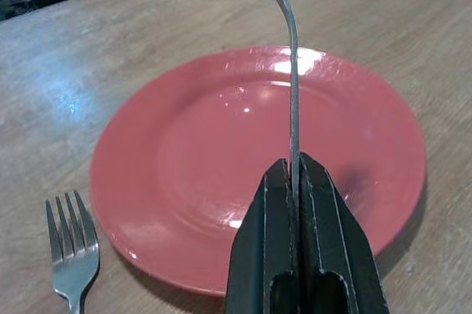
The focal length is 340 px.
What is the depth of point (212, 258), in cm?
17.5
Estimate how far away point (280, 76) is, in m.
0.29
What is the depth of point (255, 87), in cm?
28.6
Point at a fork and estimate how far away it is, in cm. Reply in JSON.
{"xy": [73, 249], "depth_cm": 19.7}
